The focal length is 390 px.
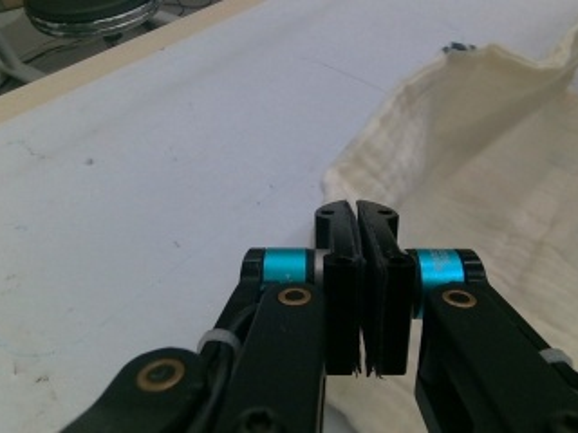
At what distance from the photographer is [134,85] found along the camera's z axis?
1.079ft

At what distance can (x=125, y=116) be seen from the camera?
302mm

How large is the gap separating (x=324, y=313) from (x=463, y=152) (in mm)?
203

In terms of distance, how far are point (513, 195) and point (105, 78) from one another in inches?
12.90

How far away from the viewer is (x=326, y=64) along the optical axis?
34.4 cm

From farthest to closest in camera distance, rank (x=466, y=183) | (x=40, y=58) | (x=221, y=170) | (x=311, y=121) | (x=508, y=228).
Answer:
(x=40, y=58) → (x=311, y=121) → (x=221, y=170) → (x=466, y=183) → (x=508, y=228)

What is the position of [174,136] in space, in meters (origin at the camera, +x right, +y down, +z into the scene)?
(-0.081, -0.057, 0.282)

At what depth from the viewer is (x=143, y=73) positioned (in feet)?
1.122

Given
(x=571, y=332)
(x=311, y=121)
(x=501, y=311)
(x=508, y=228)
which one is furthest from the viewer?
(x=311, y=121)

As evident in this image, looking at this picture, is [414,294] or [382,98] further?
[382,98]

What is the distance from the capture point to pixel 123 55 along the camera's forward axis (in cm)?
37.2

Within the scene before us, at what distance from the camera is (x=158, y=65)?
0.351m

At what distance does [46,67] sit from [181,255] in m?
1.785

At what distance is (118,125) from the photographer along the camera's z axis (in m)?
0.294

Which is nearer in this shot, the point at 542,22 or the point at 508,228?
the point at 508,228

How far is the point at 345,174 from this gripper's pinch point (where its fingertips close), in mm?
90

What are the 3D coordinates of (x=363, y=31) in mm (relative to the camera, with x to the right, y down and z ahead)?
(74, -182, 379)

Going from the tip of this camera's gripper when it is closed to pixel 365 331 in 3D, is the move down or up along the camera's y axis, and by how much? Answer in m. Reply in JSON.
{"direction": "down", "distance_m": 0.019}

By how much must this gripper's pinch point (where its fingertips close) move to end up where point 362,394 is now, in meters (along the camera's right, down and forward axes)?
(0.013, 0.067, 0.049)

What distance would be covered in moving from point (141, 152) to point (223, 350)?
9.21 inches

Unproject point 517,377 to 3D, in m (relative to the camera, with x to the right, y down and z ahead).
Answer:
(0.031, 0.022, 0.051)

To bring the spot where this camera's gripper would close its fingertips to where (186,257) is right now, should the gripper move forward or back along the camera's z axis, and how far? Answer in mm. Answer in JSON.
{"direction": "forward", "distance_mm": 101}

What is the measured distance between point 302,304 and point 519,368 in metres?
0.035

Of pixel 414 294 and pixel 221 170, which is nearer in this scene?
pixel 414 294

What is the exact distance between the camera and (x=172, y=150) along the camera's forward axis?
0.894 feet

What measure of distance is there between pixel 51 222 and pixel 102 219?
2.9 centimetres

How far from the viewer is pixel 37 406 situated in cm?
16.9
